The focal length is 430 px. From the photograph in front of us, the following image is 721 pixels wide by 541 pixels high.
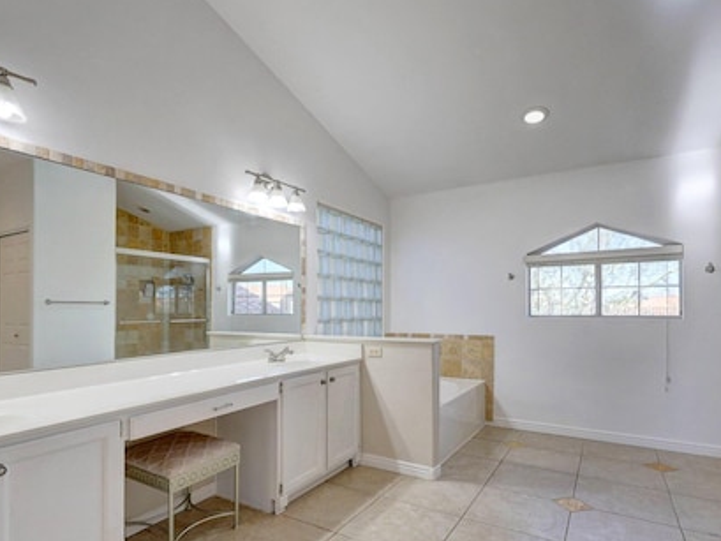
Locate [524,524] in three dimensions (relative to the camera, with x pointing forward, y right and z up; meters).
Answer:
(2.16, 0.84, -1.32)

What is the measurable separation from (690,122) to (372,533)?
3.32m

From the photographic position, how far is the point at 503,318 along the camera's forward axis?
13.1 feet

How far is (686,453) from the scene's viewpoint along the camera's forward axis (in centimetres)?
326

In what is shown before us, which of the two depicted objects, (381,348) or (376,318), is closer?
(381,348)

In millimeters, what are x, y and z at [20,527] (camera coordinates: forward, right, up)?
(1177, -1009, -764)

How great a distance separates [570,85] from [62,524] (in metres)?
3.44

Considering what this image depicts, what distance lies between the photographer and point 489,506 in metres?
2.35

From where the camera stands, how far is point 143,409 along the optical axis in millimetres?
1542

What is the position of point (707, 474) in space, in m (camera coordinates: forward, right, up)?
(2.86, 2.30, -1.37)

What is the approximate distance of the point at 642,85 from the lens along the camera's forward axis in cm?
290

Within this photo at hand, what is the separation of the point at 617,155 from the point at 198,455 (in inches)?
144

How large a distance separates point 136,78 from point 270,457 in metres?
2.08

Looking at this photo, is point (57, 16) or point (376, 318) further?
point (376, 318)

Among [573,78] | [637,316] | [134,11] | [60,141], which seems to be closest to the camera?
[60,141]

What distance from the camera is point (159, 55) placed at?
2395mm

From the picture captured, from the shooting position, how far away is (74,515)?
131cm

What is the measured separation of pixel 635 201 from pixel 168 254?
3.50m

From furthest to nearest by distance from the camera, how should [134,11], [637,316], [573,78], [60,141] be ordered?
1. [637,316]
2. [573,78]
3. [134,11]
4. [60,141]

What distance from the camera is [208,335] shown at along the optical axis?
261 centimetres

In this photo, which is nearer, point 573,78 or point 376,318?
point 573,78

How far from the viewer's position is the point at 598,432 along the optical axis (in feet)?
11.7

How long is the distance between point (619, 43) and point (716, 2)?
414 mm
